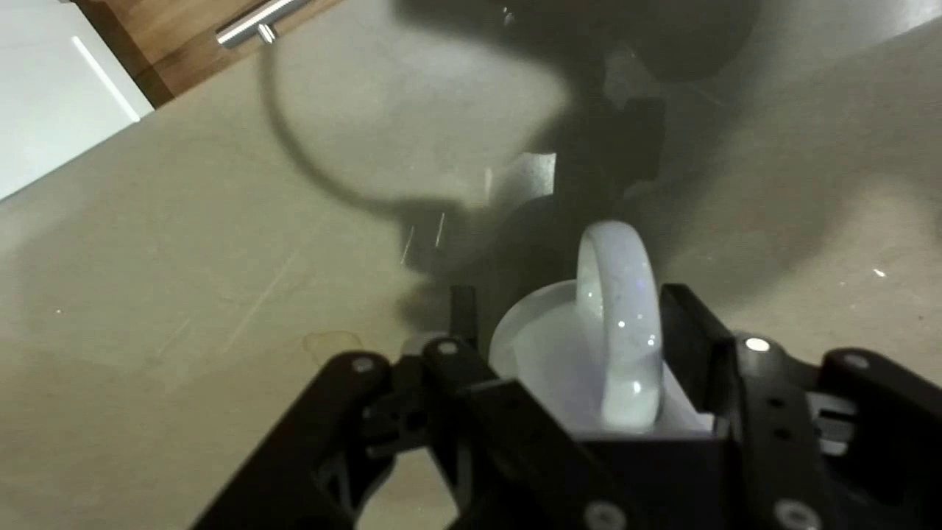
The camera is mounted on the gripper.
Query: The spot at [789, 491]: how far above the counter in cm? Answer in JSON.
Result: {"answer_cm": 14.2}
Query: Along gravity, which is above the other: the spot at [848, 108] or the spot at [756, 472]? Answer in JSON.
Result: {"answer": "spot at [756, 472]"}
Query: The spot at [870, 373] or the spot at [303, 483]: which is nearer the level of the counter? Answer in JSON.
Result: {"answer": "spot at [870, 373]"}
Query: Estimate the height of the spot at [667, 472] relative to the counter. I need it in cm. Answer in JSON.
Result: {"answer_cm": 13.1}
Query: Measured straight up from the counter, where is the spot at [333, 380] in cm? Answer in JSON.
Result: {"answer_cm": 10.9}
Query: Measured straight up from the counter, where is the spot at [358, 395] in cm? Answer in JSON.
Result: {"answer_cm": 11.4}
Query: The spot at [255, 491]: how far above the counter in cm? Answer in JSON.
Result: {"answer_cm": 14.0}
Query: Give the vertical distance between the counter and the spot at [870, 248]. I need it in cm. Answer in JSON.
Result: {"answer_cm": 0.0}
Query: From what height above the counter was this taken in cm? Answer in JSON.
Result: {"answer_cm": 19.3}
